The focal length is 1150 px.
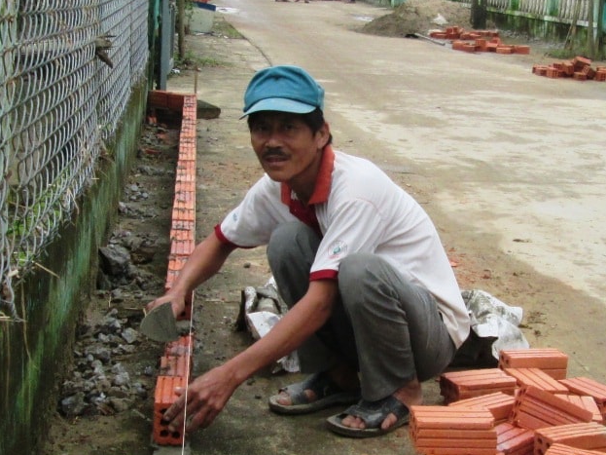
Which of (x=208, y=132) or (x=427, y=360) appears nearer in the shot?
(x=427, y=360)

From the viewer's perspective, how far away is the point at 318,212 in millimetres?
3742

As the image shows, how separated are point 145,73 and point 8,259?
23.7 feet

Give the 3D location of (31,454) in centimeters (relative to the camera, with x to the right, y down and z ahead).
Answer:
(-78, 65, 342)

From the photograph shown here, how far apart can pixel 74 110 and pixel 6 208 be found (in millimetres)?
1594

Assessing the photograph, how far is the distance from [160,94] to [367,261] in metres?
7.06

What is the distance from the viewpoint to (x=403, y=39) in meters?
23.3

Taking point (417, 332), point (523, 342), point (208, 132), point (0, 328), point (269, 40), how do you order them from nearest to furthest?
point (0, 328) < point (417, 332) < point (523, 342) < point (208, 132) < point (269, 40)

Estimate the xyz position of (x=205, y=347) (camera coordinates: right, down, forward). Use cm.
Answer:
(-38, 47, 459)

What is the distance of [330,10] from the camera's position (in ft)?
108

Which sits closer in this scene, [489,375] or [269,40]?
[489,375]

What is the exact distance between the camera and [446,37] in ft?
75.8

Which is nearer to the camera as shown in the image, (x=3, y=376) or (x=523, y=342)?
(x=3, y=376)

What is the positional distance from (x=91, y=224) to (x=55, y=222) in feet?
3.61

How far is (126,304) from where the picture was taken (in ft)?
17.0

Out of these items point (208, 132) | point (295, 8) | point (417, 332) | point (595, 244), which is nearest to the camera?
point (417, 332)

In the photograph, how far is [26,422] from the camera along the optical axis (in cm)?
332

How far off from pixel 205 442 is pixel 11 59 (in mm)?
1350

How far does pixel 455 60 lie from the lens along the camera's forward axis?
1832 cm

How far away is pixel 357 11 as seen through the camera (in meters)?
33.5

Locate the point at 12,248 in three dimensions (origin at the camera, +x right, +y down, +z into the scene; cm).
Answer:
(-80, 6, 322)

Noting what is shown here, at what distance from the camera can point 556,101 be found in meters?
13.1

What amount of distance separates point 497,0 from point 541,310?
21472 millimetres
